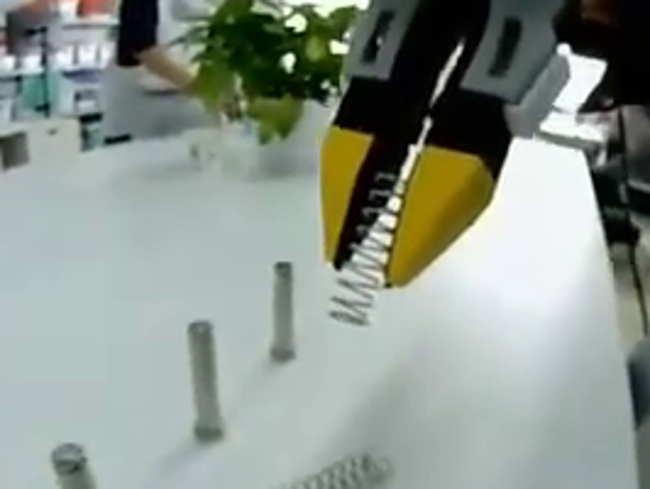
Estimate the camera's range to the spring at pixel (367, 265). Approx. 176 millimeters
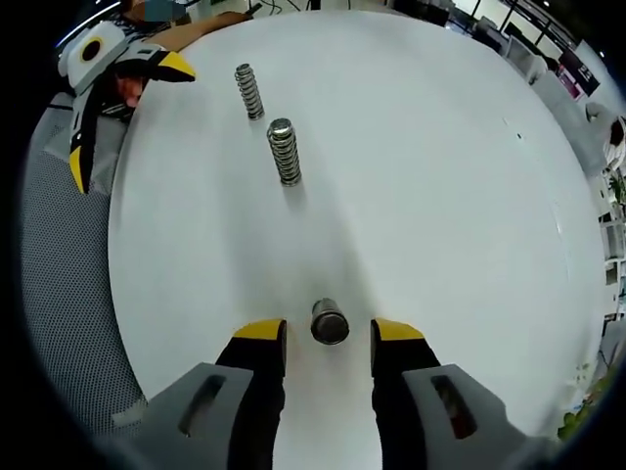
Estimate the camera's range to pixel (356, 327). Approx. 126 millimeters
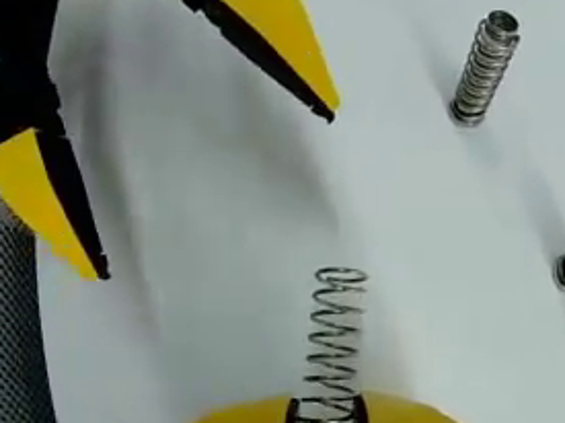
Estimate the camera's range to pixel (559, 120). Approx. 174 millimeters
